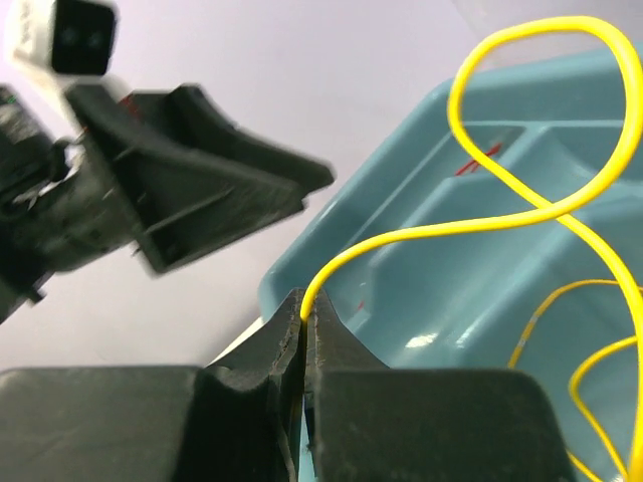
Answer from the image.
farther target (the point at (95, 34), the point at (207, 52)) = point at (207, 52)
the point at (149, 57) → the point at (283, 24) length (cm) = 17.2
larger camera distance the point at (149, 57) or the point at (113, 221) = point at (149, 57)
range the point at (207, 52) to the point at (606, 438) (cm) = 52.8
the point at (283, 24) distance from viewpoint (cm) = 48.5
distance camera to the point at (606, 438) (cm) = 17.7
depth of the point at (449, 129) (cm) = 41.5
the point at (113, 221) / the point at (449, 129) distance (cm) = 33.1
